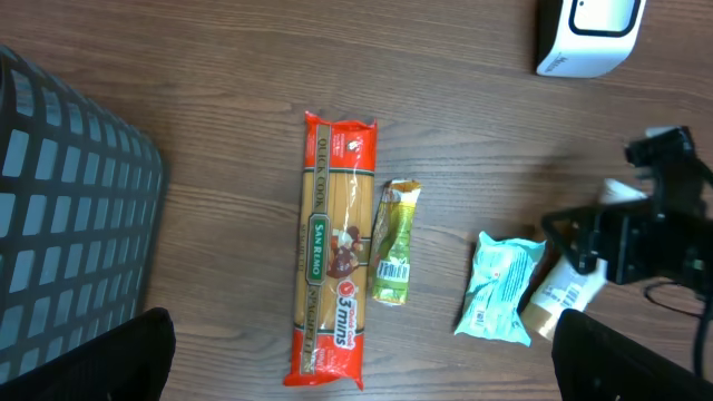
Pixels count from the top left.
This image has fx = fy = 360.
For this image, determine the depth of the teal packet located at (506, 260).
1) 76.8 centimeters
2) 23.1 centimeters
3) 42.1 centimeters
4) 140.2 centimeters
3) 42.1 centimeters
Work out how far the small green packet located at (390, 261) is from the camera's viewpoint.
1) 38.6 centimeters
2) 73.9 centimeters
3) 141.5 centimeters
1) 38.6 centimeters
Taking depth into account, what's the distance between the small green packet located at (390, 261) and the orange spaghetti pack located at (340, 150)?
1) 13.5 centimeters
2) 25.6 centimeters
1) 13.5 centimeters
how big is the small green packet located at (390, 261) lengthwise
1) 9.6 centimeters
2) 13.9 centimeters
2) 13.9 centimeters
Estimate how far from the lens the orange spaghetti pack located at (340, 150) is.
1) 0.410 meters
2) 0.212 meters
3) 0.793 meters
1) 0.410 meters
